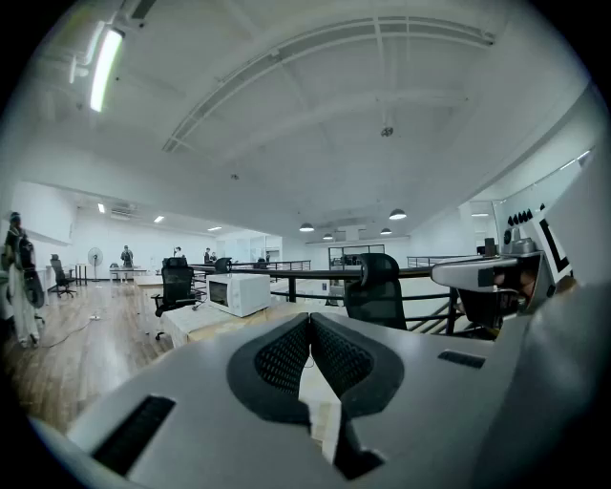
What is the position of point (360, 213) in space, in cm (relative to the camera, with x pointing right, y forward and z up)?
(220.6, 568.3, 123.8)

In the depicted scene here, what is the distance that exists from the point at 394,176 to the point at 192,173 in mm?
5062

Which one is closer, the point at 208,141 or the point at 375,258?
the point at 375,258

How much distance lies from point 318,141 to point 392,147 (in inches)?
64.74

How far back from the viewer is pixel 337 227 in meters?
6.906

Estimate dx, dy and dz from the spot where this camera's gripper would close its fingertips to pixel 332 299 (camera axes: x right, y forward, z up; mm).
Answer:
(213, 1067, -427)

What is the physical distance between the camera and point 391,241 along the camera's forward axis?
660.1cm

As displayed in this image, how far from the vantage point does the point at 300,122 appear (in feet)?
7.141

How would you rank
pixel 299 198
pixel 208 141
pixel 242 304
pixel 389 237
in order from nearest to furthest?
pixel 242 304 → pixel 208 141 → pixel 299 198 → pixel 389 237

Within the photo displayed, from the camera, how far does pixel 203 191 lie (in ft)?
9.370

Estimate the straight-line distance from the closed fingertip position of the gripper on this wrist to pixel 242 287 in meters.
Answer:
0.859

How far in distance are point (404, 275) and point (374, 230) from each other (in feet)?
20.756

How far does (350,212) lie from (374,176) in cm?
219.3

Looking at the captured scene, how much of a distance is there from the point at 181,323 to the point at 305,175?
12.763 ft

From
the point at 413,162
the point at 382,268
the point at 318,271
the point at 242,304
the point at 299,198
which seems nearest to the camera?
the point at 382,268

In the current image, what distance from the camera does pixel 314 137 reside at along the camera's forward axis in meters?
2.535

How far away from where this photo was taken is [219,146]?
8.024ft

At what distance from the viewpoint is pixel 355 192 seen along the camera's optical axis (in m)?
4.361

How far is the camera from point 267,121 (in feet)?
6.911

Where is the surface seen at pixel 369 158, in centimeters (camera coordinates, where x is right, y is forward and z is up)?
(149.2, 297.0, 202.6)

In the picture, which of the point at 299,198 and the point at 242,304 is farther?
the point at 299,198

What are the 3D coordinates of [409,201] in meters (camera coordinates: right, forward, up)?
(3.712, 4.503, 1.508)

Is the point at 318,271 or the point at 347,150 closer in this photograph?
the point at 318,271

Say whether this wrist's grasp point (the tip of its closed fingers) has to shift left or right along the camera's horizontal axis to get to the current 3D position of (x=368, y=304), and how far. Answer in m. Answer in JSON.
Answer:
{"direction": "right", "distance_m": 0.283}

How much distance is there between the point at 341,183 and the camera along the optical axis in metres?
4.017

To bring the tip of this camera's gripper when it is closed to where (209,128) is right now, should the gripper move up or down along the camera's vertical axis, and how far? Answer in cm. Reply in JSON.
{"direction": "up", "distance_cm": 219.9}

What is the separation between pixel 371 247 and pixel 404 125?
577.1 centimetres
